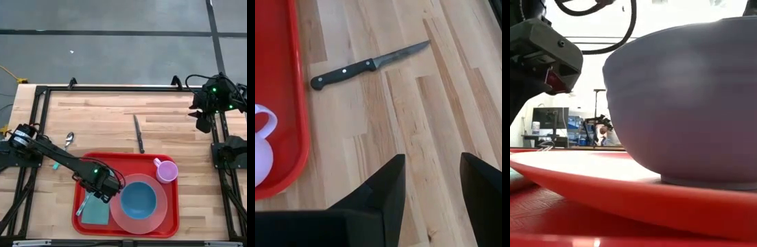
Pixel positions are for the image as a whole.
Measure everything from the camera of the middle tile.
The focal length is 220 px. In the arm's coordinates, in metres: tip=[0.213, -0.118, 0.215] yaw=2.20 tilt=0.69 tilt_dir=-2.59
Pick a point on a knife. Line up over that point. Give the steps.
Knife: at (367, 67)
Going straight down, the gripper lands at: (408, 188)
Gap right in the image ≈ -0.068 m
Gap up in the image ≈ 0.188 m
Image right, in the arm's axes = (cos(yaw), sin(yaw)) = (cos(2.20), sin(2.20)) = (-0.589, 0.808)
Image up, in the arm's axes = (-sin(yaw), cos(yaw)) = (-0.808, -0.589)
Move = gap right · image right + gap up · image up = -0.068 · (-0.589, 0.808) + 0.188 · (-0.808, -0.589) = (-0.112, -0.166) m
Goal = tip + move = (0.213, -0.118) + (-0.112, -0.166) = (0.101, -0.284) m
Length of the move = √((-0.112)² + (-0.166)²) = 0.200 m
Lined up already (within 0.02 m)? 0.200 ≥ 0.02, so no
